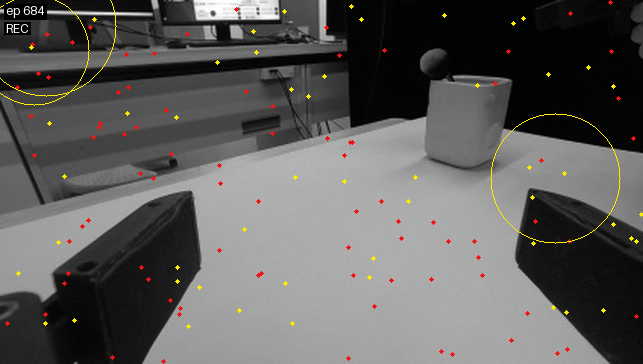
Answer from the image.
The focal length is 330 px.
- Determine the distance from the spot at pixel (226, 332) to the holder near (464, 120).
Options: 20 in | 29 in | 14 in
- 14 in
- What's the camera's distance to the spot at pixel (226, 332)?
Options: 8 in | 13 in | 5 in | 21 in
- 8 in
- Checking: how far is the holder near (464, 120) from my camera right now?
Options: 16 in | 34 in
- 16 in
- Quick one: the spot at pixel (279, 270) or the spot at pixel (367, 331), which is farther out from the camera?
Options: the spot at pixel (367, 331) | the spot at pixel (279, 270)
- the spot at pixel (279, 270)
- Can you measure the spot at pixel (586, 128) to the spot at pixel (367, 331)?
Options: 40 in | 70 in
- 40 in
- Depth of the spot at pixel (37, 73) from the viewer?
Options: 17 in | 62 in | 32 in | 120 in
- 32 in
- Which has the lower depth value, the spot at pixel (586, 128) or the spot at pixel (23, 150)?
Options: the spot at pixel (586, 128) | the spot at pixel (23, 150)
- the spot at pixel (586, 128)
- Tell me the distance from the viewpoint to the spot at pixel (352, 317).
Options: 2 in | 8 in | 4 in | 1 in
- 8 in
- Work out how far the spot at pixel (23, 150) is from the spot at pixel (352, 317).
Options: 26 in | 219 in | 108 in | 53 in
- 53 in
